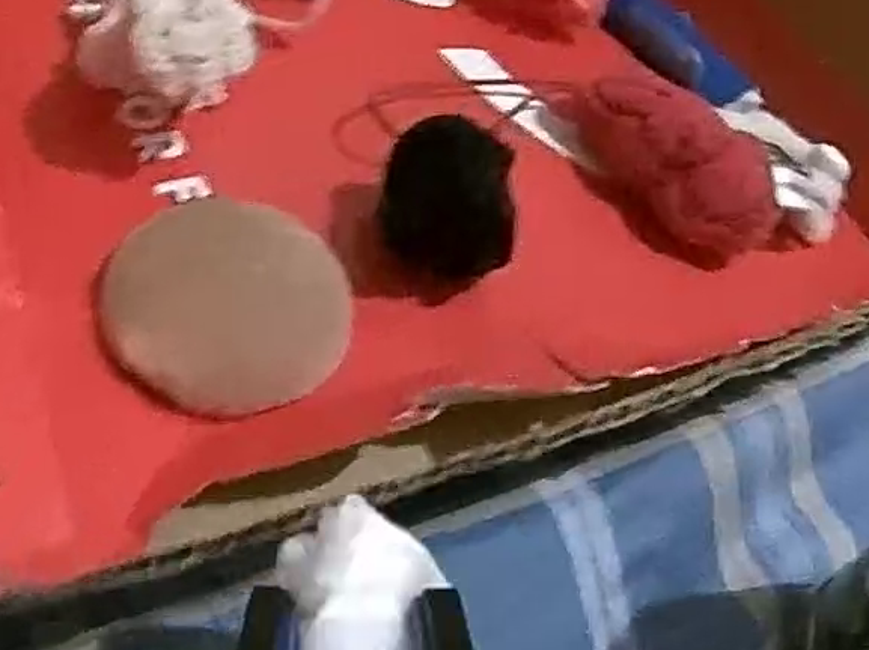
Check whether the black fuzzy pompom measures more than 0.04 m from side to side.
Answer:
no
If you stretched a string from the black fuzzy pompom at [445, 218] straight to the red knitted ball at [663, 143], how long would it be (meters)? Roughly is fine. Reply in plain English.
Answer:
approx 0.09 m
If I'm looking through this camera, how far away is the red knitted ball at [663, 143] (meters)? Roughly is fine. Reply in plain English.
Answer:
Estimated at 0.25 m.
